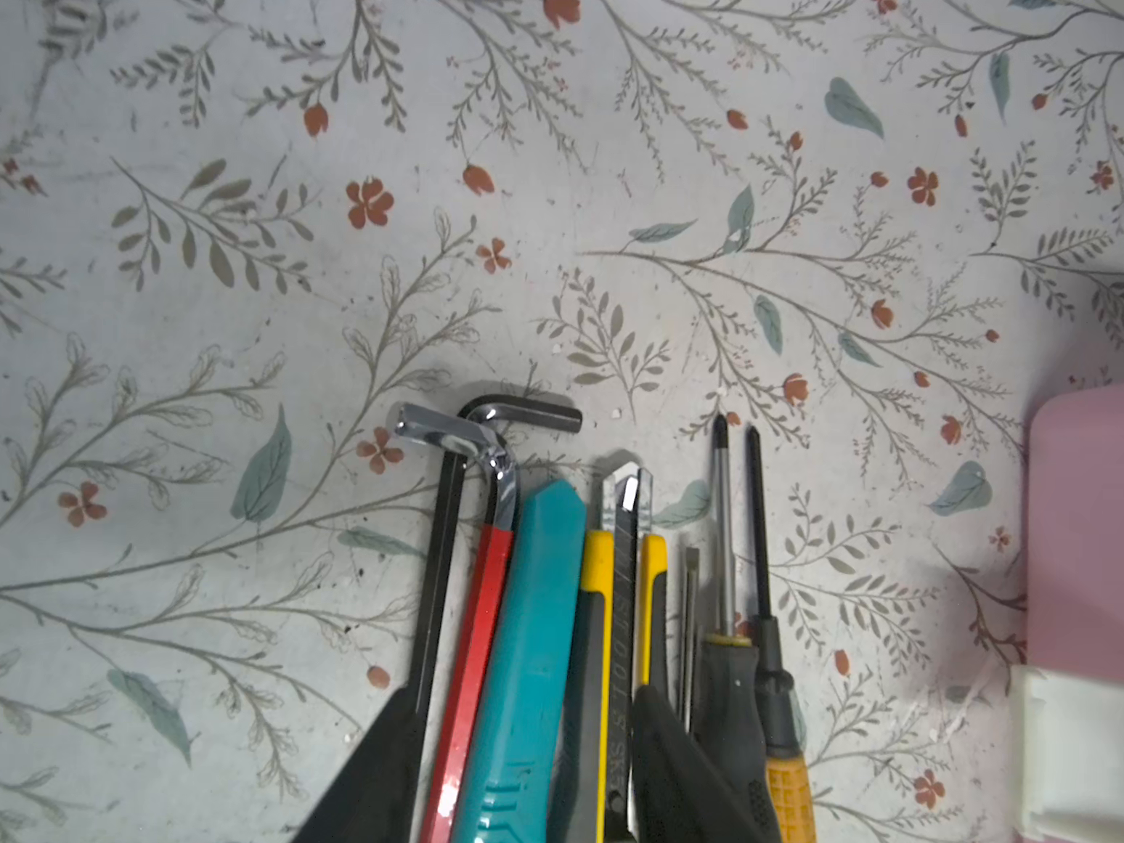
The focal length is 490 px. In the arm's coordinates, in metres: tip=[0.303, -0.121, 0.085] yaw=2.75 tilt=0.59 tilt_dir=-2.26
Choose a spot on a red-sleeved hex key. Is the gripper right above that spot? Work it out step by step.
Red-sleeved hex key: at (473, 626)
Where the gripper would land: (478, 626)
Offset right in the image ≈ -0.001 m
Offset up in the image ≈ 0.000 m
Image right, in the arm's axes = (cos(yaw), sin(yaw)) = (cos(2.75), sin(2.75)) = (-0.924, 0.382)
Image up, in the arm's axes = (-sin(yaw), cos(yaw)) = (-0.382, -0.924)
Move = offset right × image right + offset up × image up = -0.001 × (-0.924, 0.382) + 0.000 × (-0.382, -0.924) = (0.001, 0.000) m
New position = tip + move = (0.303, -0.121) + (0.001, 0.000) = (0.304, -0.121) m
Length of the move = √(0.001² + 0.000²) = 0.001 m
Lined up (within 0.02 m)? 0.001 < 0.02, so yes
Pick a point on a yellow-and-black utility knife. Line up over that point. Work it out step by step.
Yellow-and-black utility knife: at (600, 641)
Where the gripper would land: (478, 626)
Offset right in the image ≈ 0.040 m
Offset up in the image ≈ -0.006 m
Image right, in the arm's axes = (cos(yaw), sin(yaw)) = (cos(2.75), sin(2.75)) = (-0.924, 0.382)
Image up, in the arm's axes = (-sin(yaw), cos(yaw)) = (-0.382, -0.924)
Move = offset right × image right + offset up × image up = 0.040 × (-0.924, 0.382) + (-0.006) × (-0.382, -0.924) = (-0.035, 0.021) m
New position = tip + move = (0.303, -0.121) + (-0.035, 0.021) = (0.268, -0.100) m
Length of the move = √((-0.035)² + 0.021²) = 0.041 m
Lined up already (within 0.02 m)? 0.041 ≥ 0.02, so no
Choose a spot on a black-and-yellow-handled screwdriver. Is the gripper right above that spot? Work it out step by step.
Black-and-yellow-handled screwdriver: at (725, 679)
Where the gripper would land: (478, 626)
Offset right in the image ≈ 0.080 m
Offset up in the image ≈ -0.018 m
Image right, in the arm's axes = (cos(yaw), sin(yaw)) = (cos(2.75), sin(2.75)) = (-0.924, 0.382)
Image up, in the arm's axes = (-sin(yaw), cos(yaw)) = (-0.382, -0.924)
Move = offset right × image right + offset up × image up = 0.080 × (-0.924, 0.382) + (-0.018) × (-0.382, -0.924) = (-0.067, 0.047) m
New position = tip + move = (0.303, -0.121) + (-0.067, 0.047) = (0.236, -0.074) m
Length of the move = √((-0.067)² + 0.047²) = 0.082 m
Lined up (within 0.02 m)? 0.082 ≥ 0.02, so no
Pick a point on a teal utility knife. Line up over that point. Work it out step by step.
Teal utility knife: at (526, 641)
Where the gripper would land: (478, 626)
Offset right in the image ≈ 0.015 m
Offset up in the image ≈ -0.005 m
Image right, in the arm's axes = (cos(yaw), sin(yaw)) = (cos(2.75), sin(2.75)) = (-0.924, 0.382)
Image up, in the arm's axes = (-sin(yaw), cos(yaw)) = (-0.382, -0.924)
Move = offset right × image right + offset up × image up = 0.015 × (-0.924, 0.382) + (-0.005) × (-0.382, -0.924) = (-0.012, 0.010) m
New position = tip + move = (0.303, -0.121) + (-0.012, 0.010) = (0.291, -0.111) m
Length of the move = √((-0.012)² + 0.010²) = 0.016 m
Lined up already (within 0.02 m)? 0.016 < 0.02, so yes
